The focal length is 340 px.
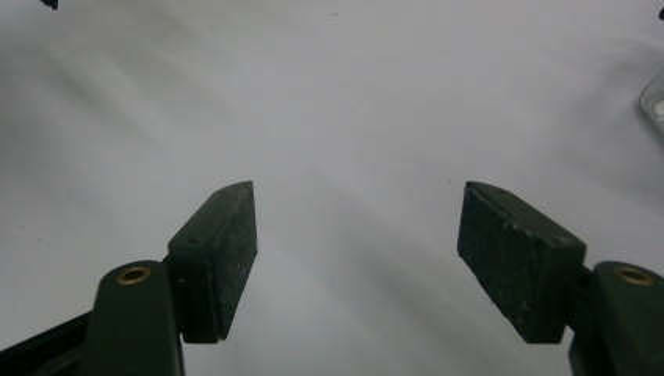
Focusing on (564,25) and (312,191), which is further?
(564,25)

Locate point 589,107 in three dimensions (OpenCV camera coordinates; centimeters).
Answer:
(13.6, -4.2, 17.8)

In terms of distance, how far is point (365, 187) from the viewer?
171 millimetres

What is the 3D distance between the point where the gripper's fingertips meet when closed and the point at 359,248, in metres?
0.05

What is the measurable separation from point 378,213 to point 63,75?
0.820 ft

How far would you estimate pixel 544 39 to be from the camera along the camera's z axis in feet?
0.68

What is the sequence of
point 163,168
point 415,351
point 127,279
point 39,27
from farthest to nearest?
point 39,27 > point 163,168 > point 415,351 > point 127,279

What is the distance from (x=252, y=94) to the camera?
213mm

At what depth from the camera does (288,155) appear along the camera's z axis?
18.6 cm

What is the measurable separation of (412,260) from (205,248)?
0.344 feet

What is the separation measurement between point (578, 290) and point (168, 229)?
0.17 meters

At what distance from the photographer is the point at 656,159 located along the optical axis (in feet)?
0.52

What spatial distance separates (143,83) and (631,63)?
0.980 feet

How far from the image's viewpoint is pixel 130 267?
68 mm

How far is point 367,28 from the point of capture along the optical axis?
0.757ft

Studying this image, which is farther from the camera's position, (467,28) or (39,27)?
(39,27)

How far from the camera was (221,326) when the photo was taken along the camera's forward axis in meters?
0.07

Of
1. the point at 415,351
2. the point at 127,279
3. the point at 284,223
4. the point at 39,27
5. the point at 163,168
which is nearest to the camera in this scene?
the point at 127,279

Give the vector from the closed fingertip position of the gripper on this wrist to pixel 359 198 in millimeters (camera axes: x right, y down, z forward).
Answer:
(5, -1, 56)

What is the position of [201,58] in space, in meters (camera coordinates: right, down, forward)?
(-0.091, -0.090, 0.237)

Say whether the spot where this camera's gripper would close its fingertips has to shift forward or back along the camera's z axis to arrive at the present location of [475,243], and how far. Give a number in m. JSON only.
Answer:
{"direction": "back", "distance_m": 0.020}

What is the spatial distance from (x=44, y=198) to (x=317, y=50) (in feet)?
0.61

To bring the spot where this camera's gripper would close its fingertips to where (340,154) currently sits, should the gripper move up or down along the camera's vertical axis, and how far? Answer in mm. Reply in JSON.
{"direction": "up", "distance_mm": 24}

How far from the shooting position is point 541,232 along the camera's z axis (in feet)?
0.23

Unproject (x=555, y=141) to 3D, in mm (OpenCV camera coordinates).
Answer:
(113, -23, 170)

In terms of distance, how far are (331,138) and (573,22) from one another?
0.17 metres

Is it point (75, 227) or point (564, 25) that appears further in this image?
point (564, 25)
